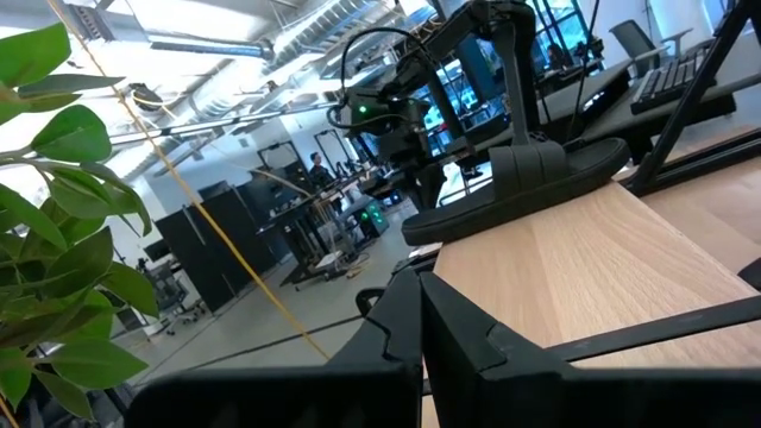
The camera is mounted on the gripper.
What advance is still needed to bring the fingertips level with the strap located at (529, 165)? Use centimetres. 35.9 cm
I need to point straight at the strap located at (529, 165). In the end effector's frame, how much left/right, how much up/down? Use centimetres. right by 16.4 cm / down by 4.3 cm
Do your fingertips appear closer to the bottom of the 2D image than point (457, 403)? no
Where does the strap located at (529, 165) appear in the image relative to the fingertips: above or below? above
